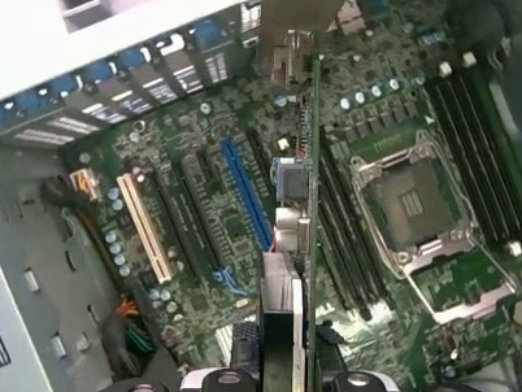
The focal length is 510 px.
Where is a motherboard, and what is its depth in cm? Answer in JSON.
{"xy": [438, 278], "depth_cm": 40.1}
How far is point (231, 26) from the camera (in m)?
0.288
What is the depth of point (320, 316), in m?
0.397
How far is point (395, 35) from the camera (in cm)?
39.9
